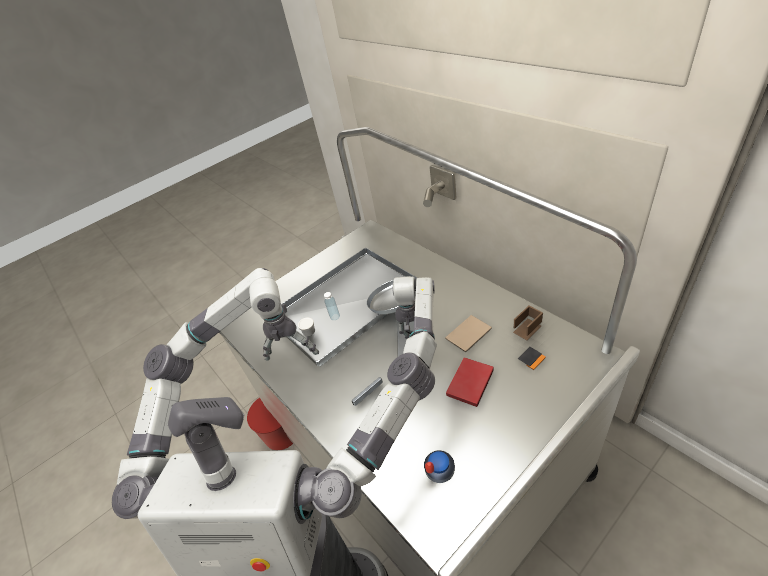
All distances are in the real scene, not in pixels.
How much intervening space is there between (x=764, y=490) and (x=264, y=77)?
604.4cm

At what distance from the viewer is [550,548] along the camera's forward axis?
6.248 ft

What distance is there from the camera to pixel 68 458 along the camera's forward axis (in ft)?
8.603

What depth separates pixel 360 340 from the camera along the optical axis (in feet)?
5.707

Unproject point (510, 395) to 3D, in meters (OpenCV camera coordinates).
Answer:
(0.412, 0.350, 1.463)

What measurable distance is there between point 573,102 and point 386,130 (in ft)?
3.491

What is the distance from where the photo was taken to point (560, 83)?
1.511 meters

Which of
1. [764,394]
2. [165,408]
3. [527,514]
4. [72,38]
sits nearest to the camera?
[165,408]

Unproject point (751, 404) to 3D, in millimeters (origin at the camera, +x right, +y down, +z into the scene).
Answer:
(1408, 446, 1723)

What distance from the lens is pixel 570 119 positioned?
1.555 metres

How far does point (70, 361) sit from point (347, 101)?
2.673 m

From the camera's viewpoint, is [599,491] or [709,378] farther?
[599,491]

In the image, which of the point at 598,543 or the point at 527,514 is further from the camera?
the point at 598,543

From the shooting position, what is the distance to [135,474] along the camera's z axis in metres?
1.139

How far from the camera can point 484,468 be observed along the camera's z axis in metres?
1.305

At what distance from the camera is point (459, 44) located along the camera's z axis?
171.8 cm

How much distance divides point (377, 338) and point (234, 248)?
8.558 ft

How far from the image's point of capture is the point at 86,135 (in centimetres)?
471.5

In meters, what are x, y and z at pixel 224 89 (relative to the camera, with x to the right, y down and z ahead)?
(-1.928, -2.400, 5.437)

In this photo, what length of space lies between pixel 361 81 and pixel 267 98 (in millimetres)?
4076

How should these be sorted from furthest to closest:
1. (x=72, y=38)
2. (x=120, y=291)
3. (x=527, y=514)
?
(x=72, y=38)
(x=120, y=291)
(x=527, y=514)

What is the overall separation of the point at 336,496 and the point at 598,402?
2.762 feet

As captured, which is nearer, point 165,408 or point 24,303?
point 165,408
